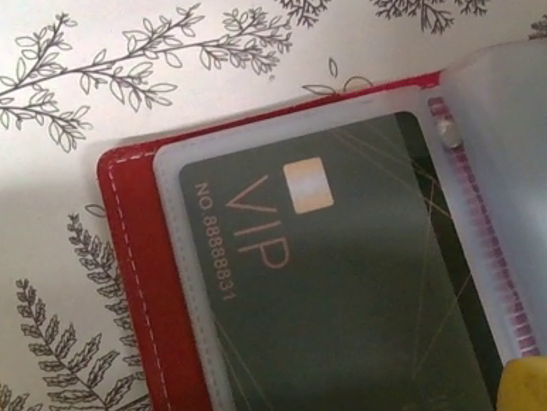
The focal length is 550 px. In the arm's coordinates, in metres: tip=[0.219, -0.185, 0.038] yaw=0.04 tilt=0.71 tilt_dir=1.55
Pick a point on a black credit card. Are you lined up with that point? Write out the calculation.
Black credit card: at (366, 306)
Where the gripper would land if it went straight down: (263, 372)
Gap right in the image: about 0.021 m
Gap up in the image: about 0.012 m
Image right, in the arm's axes = (cos(yaw), sin(yaw)) = (cos(0.04), sin(0.04)) = (0.999, 0.040)
Image up, in the arm's axes = (-sin(yaw), cos(yaw)) = (-0.040, 0.999)
Move = gap right * image right + gap up * image up = 0.021 * (0.999, 0.040) + 0.012 * (-0.040, 0.999) = (0.020, 0.013) m
Goal = tip + move = (0.219, -0.185) + (0.020, 0.013) = (0.239, -0.172) m
Distance to move = sqrt(0.020^2 + 0.013^2) = 0.024 m
Lined up (within 0.02 m)? 0.024 >= 0.02, so no
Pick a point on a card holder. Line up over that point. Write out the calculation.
Card holder: at (132, 264)
Where the gripper would land if it went straight down: (263, 372)
Gap right in the image: about -0.028 m
Gap up in the image: about 0.022 m
Image right, in the arm's axes = (cos(yaw), sin(yaw)) = (cos(0.04), sin(0.04)) = (0.999, 0.040)
Image up, in the arm's axes = (-sin(yaw), cos(yaw)) = (-0.040, 0.999)
Move = gap right * image right + gap up * image up = -0.028 * (0.999, 0.040) + 0.022 * (-0.040, 0.999) = (-0.029, 0.021) m
Goal = tip + move = (0.219, -0.185) + (-0.029, 0.021) = (0.190, -0.164) m
Distance to move = sqrt((-0.029)^2 + 0.021^2) = 0.036 m
Already lined up (within 0.02 m)? 0.036 >= 0.02, so no
